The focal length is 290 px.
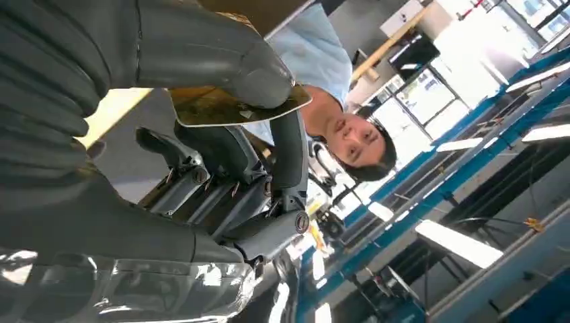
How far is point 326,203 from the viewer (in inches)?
85.79

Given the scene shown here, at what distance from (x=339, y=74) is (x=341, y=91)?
0.170ft

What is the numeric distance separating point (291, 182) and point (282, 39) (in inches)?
33.26

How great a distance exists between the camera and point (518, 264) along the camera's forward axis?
1.86 meters

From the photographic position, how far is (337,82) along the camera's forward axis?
88.8cm

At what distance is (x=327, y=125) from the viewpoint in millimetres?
889

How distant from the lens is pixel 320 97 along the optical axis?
0.88 m

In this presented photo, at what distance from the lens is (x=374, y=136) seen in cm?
81.4

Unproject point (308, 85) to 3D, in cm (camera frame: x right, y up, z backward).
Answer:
(7.0, 23.8, -88.0)

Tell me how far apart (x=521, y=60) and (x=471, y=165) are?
169.3 centimetres

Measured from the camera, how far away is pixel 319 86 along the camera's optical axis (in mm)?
876

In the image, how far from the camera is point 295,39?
2.877ft

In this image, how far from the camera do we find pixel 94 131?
0.61 meters

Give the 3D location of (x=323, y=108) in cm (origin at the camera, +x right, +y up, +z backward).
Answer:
(11.5, 16.9, -88.0)

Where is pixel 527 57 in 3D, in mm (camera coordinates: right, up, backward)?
(2992, 1313, -3552)
